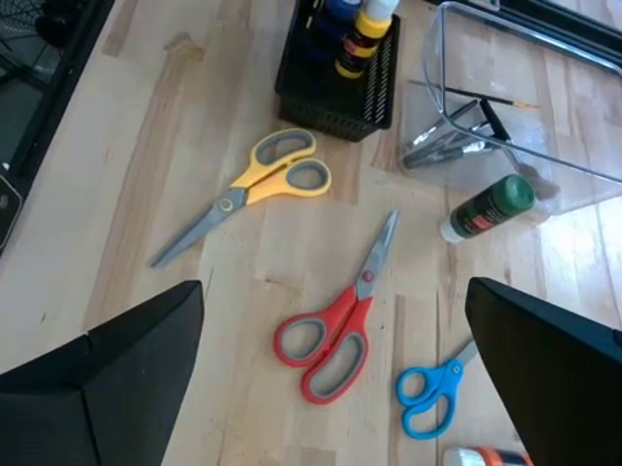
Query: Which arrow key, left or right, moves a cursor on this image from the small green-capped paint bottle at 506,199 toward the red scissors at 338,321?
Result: Left
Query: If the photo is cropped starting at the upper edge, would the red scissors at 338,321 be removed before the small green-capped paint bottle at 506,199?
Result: No
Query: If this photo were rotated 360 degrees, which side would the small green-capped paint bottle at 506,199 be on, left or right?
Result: Right
